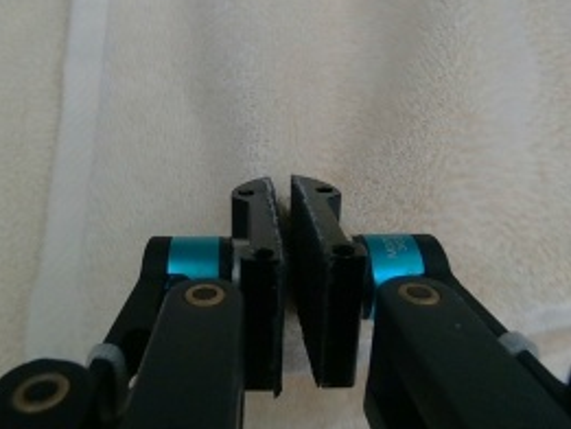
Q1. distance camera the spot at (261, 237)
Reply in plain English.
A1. Depth: 8.6 centimetres.

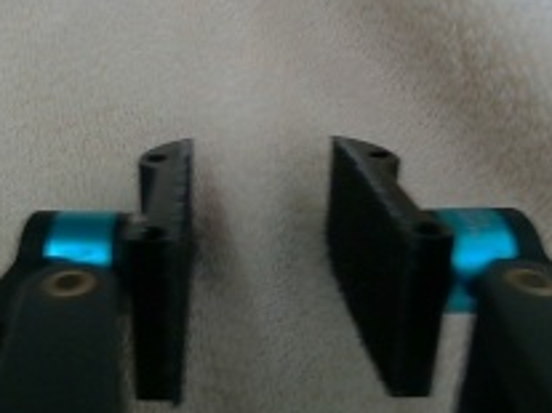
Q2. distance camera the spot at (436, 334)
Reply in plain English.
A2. Depth: 8.4 centimetres.

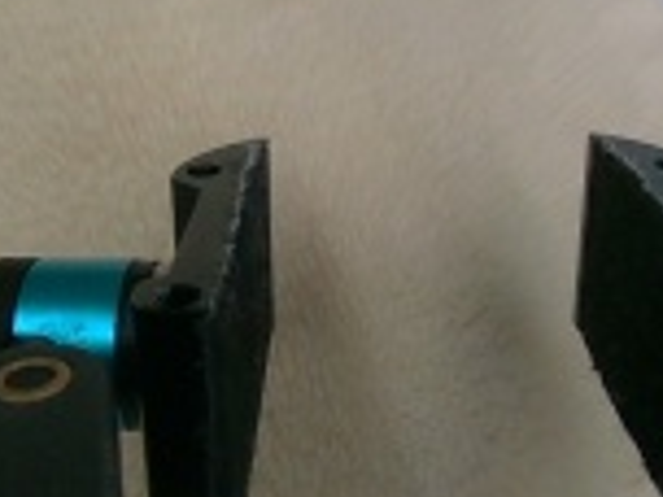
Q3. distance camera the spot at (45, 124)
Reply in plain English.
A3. Depth: 16.9 centimetres.

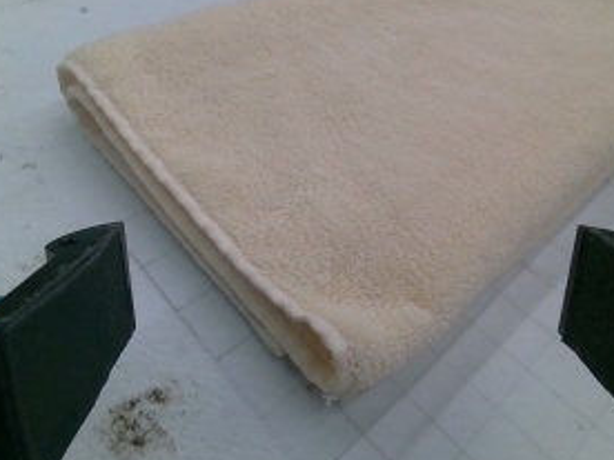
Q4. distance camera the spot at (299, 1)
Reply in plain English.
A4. Depth: 26.4 centimetres.

